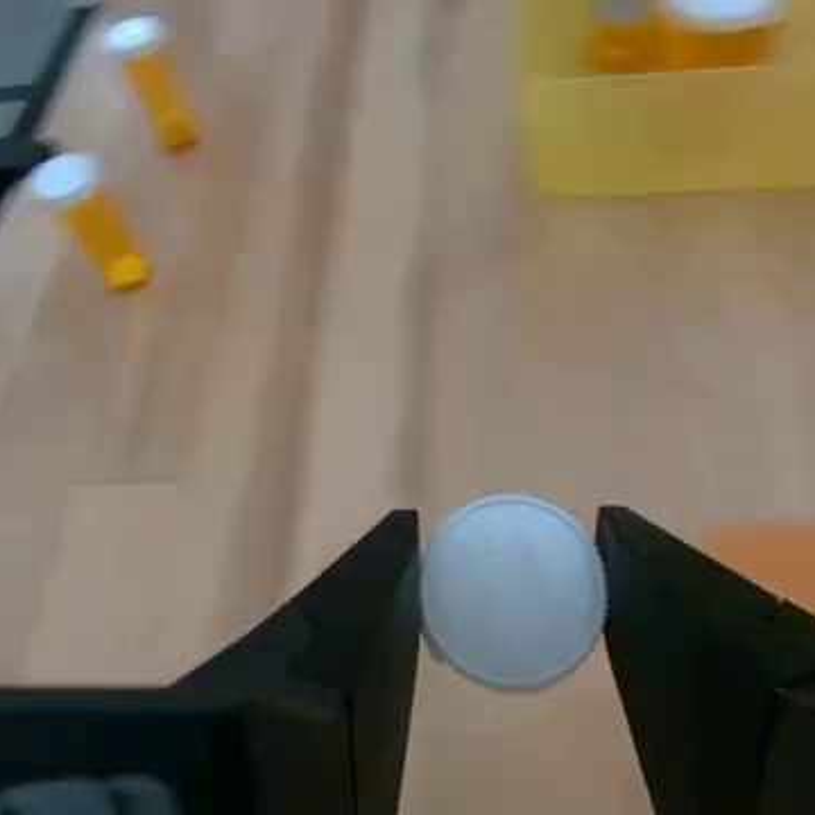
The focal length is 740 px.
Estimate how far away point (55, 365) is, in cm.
32.6
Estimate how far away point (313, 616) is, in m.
0.071
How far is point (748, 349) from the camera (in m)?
0.290
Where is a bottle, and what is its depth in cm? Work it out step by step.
Pixel: (730, 37)
Endpoints: (664, 35), (775, 35)
Span in pixels = 775 - 664 = 111 px
True span ≈ 4.4 cm
Distance = focal length · true span / span in pixels = 740 · 4.4 / 111 = 29.3 cm
